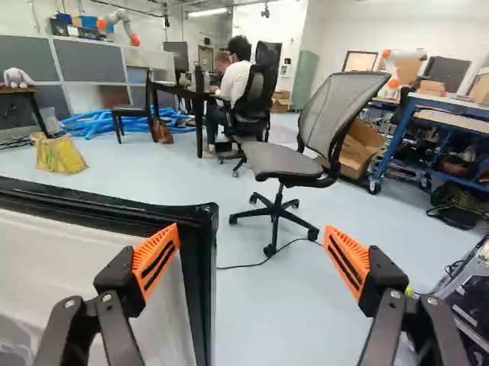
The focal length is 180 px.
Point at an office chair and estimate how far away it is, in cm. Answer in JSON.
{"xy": [289, 164], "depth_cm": 104.1}
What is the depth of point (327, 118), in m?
1.08
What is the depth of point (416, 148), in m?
1.95
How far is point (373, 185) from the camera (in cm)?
203.3
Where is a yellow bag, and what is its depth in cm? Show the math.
Pixel: (62, 154)
Opposite edges: (57, 173), (60, 135)
Size in pixels = sqrt((60 - 57)**2 + (173 - 135)**2) = 38 px
Real size ~ 36.2 cm
Distance from the camera = focal length * real size / size in pixels = 180 * 36.2 / 38 = 171.5 cm
